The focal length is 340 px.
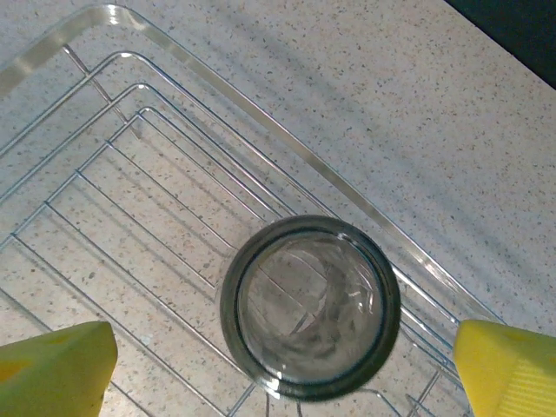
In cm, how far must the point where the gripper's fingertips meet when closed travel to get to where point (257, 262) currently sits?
2.6

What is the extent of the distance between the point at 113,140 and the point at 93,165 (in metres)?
0.025

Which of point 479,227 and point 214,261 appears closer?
point 214,261

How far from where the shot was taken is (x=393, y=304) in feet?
0.367

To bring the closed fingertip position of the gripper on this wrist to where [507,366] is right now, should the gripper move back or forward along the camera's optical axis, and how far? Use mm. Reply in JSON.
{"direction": "back", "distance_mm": 20}

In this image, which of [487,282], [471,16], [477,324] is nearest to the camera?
[477,324]

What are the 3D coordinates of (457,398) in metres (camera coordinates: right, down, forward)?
(0.150, 0.157, 0.284)

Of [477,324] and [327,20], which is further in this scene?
[327,20]

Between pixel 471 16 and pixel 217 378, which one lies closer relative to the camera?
pixel 217 378

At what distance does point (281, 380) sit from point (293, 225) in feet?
0.161

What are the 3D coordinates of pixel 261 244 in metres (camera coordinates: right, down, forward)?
(-0.006, 0.011, 0.110)

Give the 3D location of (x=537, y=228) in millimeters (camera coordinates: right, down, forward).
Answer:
(245, 15, 320)

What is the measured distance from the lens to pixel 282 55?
30.4cm

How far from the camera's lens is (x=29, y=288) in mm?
247

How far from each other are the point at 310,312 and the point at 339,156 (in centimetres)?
21.0

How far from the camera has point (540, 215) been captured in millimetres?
322

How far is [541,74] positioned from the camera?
34.1cm

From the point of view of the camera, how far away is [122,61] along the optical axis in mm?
281

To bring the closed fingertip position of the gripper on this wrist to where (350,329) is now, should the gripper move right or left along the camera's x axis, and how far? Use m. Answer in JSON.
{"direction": "right", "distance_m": 0.022}

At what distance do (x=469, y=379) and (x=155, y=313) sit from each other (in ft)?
0.741

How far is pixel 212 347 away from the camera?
0.260m

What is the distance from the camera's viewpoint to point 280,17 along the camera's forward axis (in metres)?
0.309

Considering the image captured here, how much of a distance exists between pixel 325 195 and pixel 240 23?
17.2cm

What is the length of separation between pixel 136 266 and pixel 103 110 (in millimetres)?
115

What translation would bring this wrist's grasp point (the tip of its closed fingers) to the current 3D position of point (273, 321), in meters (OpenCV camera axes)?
(-0.003, 0.001, 0.016)

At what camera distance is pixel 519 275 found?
31.0 cm

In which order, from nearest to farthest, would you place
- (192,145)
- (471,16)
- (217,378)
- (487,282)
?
(217,378) < (192,145) < (487,282) < (471,16)
